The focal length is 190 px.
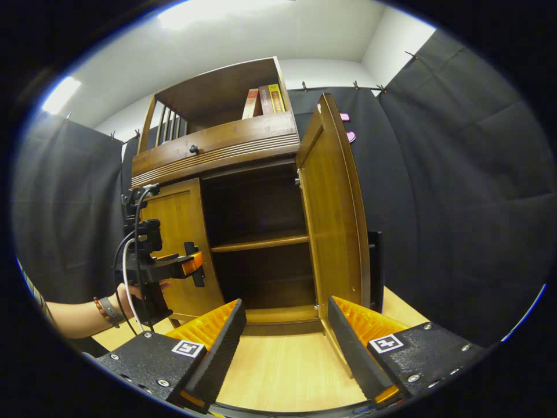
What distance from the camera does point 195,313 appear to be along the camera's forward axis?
49.8 centimetres

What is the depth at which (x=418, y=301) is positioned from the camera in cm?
79.5

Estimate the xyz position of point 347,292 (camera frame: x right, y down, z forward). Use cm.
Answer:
(9.1, 12.3, 20.8)

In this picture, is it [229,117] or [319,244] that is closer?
[319,244]

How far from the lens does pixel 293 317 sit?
1.655 feet

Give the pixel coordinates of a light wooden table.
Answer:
(283,371)

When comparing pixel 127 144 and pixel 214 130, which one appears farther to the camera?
pixel 127 144

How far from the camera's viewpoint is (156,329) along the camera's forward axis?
50.6 centimetres

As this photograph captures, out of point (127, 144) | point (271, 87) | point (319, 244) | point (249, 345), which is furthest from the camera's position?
point (127, 144)

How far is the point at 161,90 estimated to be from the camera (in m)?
0.586

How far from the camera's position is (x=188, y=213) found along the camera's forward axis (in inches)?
19.55

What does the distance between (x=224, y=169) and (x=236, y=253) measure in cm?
55.2

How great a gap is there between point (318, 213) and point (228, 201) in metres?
0.649

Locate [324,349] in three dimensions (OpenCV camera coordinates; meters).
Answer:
(0.139, 0.482, 0.397)

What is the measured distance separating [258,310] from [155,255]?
1.390 feet

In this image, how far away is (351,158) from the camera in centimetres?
16.8

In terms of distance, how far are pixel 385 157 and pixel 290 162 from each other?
768 millimetres

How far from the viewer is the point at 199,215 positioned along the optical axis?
1.616 feet
